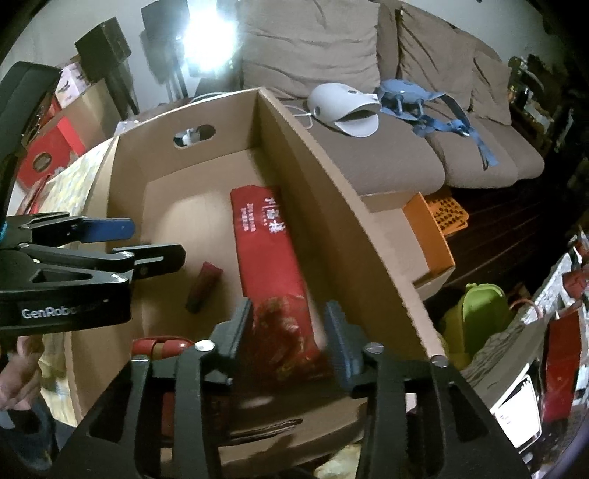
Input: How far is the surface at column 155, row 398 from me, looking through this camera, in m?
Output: About 0.055 metres.
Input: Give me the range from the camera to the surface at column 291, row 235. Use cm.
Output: Somewhere near 26.0 centimetres.
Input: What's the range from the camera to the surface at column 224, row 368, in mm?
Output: The depth is 70 millimetres.
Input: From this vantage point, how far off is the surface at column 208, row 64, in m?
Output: It's roughly 0.384 metres from the lens.
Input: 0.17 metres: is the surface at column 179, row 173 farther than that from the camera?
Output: yes
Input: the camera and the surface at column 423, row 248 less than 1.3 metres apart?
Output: yes
